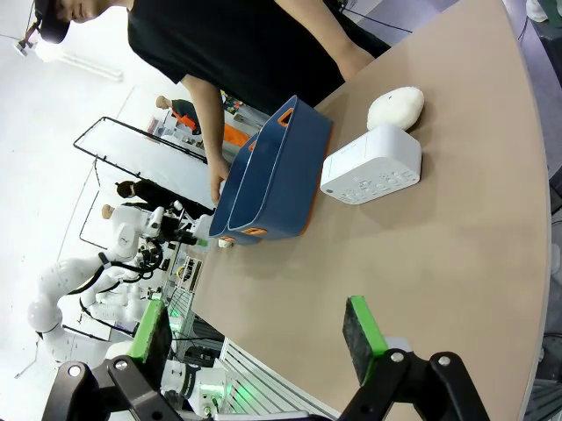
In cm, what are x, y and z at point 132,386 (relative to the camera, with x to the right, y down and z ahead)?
(-4.5, 5.1, 7.8)

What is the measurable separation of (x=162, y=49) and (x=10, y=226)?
15.197 ft

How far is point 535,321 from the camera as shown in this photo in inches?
6.97

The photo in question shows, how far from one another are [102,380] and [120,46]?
4920 millimetres

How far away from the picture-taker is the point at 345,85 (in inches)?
25.22

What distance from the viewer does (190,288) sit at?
6.739ft

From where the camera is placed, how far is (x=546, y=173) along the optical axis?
0.671ft

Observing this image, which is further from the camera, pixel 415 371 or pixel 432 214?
pixel 432 214

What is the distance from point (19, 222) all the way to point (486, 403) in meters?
5.274

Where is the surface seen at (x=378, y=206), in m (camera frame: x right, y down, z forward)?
(0.128, -0.014, 0.407)

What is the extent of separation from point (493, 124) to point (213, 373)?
1.086 metres

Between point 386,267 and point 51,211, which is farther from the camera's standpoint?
point 51,211

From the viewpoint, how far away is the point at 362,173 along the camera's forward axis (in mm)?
359

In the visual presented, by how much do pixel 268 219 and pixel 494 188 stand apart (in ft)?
1.210

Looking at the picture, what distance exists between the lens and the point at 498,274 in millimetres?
223

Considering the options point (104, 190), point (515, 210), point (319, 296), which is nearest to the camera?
point (515, 210)

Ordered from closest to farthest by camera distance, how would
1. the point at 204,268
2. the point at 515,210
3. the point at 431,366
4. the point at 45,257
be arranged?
the point at 431,366 → the point at 515,210 → the point at 204,268 → the point at 45,257

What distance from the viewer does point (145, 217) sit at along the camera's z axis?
1.026m

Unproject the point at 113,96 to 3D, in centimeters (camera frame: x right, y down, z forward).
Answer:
(-268.7, -192.2, 435.5)

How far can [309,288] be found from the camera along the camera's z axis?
489 mm

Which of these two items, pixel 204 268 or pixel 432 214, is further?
pixel 204 268

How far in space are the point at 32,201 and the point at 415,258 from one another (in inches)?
202.67

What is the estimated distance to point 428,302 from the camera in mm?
282
